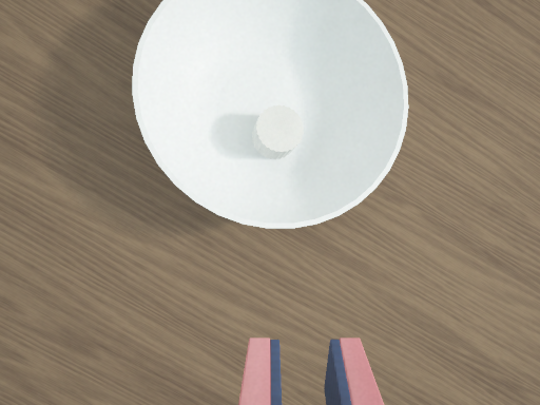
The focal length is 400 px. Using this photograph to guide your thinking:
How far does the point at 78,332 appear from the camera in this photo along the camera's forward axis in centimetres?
24.3

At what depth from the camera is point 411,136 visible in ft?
0.974

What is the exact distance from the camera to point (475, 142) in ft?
1.003

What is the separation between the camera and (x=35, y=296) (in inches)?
9.48

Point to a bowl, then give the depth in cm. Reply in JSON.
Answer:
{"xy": [258, 66], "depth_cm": 27.8}

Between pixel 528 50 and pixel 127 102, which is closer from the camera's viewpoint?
pixel 127 102

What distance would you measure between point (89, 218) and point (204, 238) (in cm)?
7.2

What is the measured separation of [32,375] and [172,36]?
0.218 meters

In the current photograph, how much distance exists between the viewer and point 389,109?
0.259 meters

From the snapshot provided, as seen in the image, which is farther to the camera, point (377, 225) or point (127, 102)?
point (377, 225)

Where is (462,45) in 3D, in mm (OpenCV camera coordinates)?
(150, -122, 314)

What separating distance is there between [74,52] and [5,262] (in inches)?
5.45

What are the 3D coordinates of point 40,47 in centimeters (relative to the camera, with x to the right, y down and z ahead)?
(-14.7, -9.9, 25.8)

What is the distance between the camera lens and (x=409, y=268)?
0.285 m

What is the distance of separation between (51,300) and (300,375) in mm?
162

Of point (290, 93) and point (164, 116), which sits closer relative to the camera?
point (164, 116)

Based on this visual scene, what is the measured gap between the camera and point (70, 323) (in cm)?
24.2

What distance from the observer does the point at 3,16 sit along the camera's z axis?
10.10 inches
